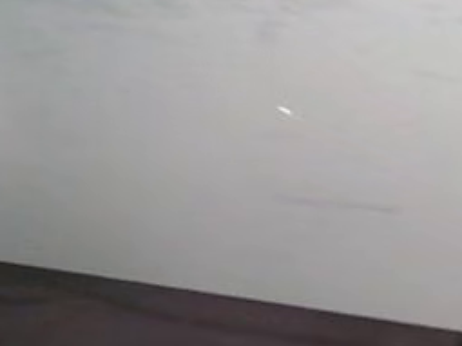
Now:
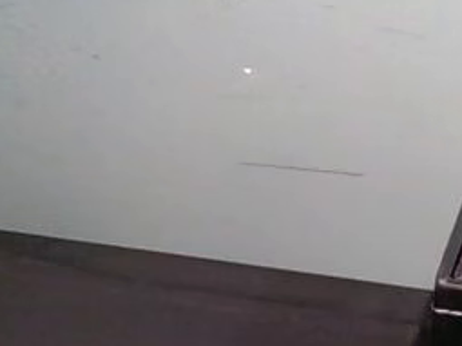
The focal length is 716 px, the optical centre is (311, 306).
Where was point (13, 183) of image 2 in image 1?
[60, 216]
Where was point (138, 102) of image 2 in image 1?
[181, 140]
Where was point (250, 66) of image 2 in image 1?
[290, 107]
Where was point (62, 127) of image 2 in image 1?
[108, 164]
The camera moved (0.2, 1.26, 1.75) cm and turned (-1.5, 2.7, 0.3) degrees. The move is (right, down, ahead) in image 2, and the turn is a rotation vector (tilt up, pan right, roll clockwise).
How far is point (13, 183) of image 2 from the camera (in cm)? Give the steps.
Match in image 1: (60, 216)
Lens distortion: small
With the camera's turn undone = (60, 216) rotated by (1.5, -2.7, -0.3) degrees = (20, 197)
Shift in y = 197 - 183 = 14 px
Pixels from centre = 197 - 306 = -109 px
Depth = (focal length × move down - pixels from centre × move ahead) / shift = (716 × 1.26 - (-109) × 1.75) / 14 = (902.16 - (-190.75)) / 14 = 1092.91 / 14 = 78.1 cm
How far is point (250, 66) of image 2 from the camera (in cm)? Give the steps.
Match in image 1: (290, 107)
Lens distortion: small
With the camera's turn undone = (290, 107) rotated by (1.5, -2.7, -0.3) degrees = (255, 86)
Shift in y = 86 - 66 = 20 px
Pixels from centre = 86 - 306 = -220 px
Depth = (focal length × move down - pixels from centre × move ahead) / shift = (716 × 1.26 - (-220) × 1.75) / 20 = (902.16 - (-385)) / 20 = 1287.16 / 20 = 64.4 cm
